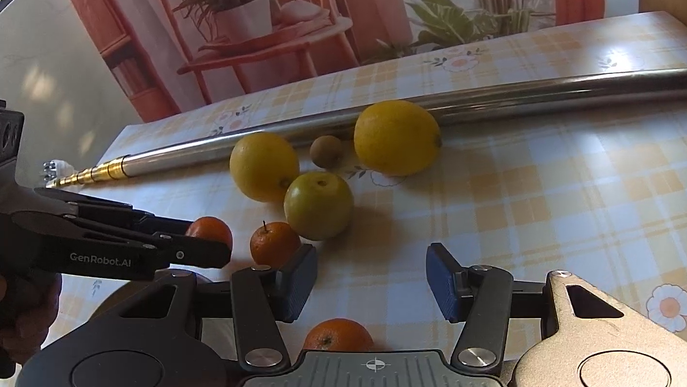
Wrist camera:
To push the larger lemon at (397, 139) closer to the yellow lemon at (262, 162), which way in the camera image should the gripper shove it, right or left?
Left
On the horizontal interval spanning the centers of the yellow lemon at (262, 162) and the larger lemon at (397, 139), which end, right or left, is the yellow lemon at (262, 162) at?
Left
